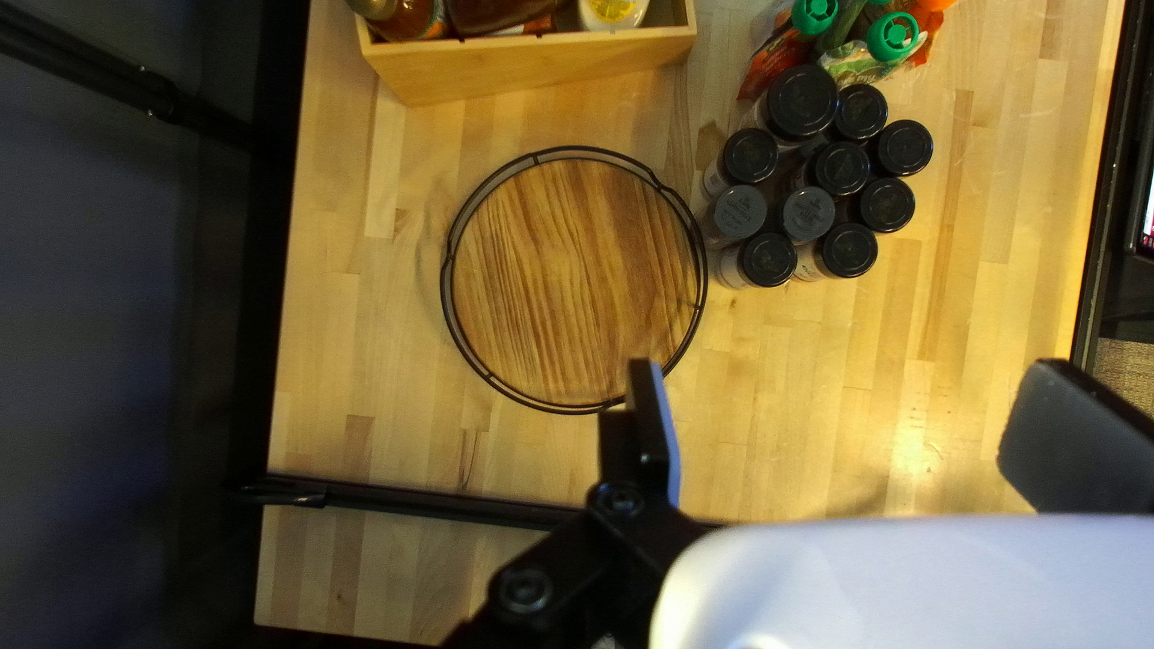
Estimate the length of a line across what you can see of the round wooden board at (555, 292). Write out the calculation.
True span ≈ 23.8 cm
Edge pixels: (463, 351), (680, 215)
Apparent span = √((680 - 463)² + (351 - 215)²) = 256 px
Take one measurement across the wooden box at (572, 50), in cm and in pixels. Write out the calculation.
True span ≈ 27.6 cm
Edge pixels: (368, 62), (692, 44)
Apparent span = √((692 - 368)² + (62 - 44)²) = 324 px
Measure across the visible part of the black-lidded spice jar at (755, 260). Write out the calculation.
True span ≈ 3.9 cm
Edge pixels: (754, 237), (757, 286)
Apparent span = √((757 - 754)² + (286 - 237)²) = 49 px
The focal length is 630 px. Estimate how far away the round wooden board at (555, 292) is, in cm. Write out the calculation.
Depth = focal length · true span / apparent span = 630 · 23.8 / 256 = 58.6 cm
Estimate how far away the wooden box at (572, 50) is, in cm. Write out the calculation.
Depth = focal length · true span / apparent span = 630 · 27.6 / 324 = 53.7 cm
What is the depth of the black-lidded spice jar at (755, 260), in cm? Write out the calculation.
Depth = focal length · true span / apparent span = 630 · 3.9 / 49 = 50.1 cm
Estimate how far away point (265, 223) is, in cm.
79.6
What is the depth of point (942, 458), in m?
0.614
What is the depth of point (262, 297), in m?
0.795
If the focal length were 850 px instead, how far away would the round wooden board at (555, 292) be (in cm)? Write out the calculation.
Depth = focal length · true span / apparent span = 850 · 23.8 / 256 = 79.0 cm
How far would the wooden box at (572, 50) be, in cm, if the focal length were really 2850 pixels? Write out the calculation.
Depth = focal length · true span / apparent span = 2850 · 27.6 / 324 = 242.8 cm
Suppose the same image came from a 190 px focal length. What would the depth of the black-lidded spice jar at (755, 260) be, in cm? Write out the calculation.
Depth = focal length · true span / apparent span = 190 · 3.9 / 49 = 15.1 cm
